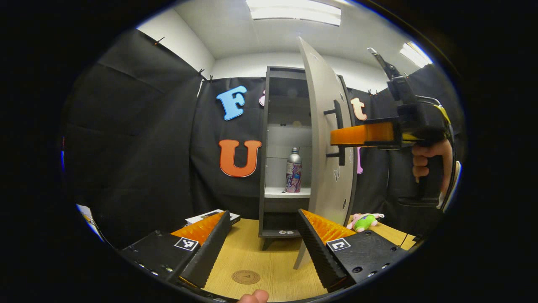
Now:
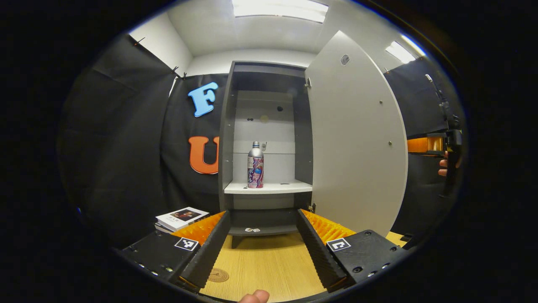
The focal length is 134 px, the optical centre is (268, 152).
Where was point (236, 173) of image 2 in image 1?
[270, 177]
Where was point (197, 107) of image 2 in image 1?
[226, 110]
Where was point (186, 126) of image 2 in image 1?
[216, 128]
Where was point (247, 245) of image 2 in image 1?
[278, 247]
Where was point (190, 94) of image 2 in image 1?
[218, 97]
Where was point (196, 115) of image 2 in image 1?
[225, 118]
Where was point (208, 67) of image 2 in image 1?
[234, 71]
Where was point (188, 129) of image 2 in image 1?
[218, 132]
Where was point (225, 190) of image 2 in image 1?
[265, 194]
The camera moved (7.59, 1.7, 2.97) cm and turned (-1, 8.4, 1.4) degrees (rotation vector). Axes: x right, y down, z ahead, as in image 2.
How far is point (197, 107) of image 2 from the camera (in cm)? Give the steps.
In image 1: (226, 110)
Lens distortion: too large to triangulate
Estimated depth ≈ 89.4 cm
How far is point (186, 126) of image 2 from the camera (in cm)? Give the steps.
In image 1: (216, 128)
Lens distortion: too large to triangulate
Estimated depth ≈ 84.7 cm
